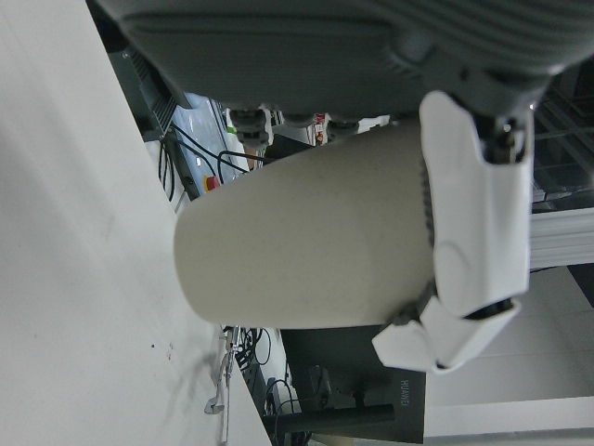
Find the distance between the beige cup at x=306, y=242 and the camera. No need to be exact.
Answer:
roughly 12 centimeters
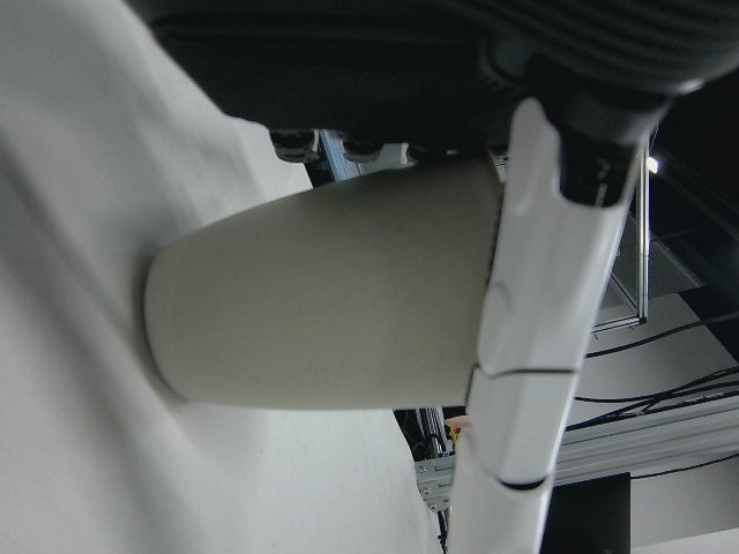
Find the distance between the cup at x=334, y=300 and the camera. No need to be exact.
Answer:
roughly 12 centimeters
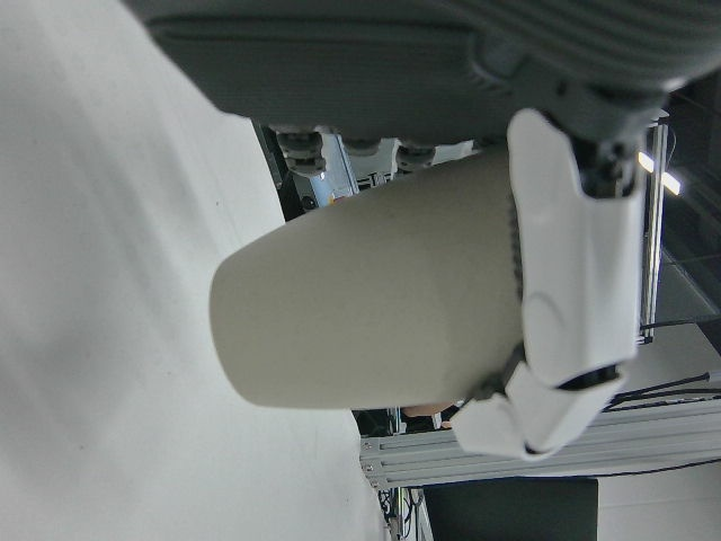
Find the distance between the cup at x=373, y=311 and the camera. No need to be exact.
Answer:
roughly 12 centimeters
